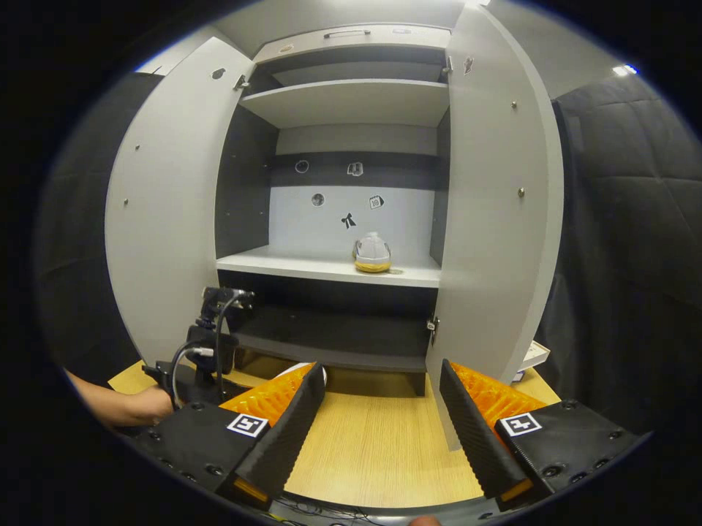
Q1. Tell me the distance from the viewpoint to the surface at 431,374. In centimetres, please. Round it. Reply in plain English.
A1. The range from the camera to the surface at 431,374 is 34 cm.

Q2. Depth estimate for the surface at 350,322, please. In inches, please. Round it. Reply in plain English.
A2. The distance between the lens and the surface at 350,322 is 23 in.

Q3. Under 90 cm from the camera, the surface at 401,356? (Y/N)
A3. Y

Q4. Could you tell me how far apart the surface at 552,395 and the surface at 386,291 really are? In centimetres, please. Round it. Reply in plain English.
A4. The direct distance between the surface at 552,395 and the surface at 386,291 works out to 61 cm.

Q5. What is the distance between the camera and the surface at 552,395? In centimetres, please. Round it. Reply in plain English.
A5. The range from the camera to the surface at 552,395 is 34 cm.

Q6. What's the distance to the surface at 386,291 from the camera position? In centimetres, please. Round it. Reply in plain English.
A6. The surface at 386,291 lies at roughly 65 cm from the camera.

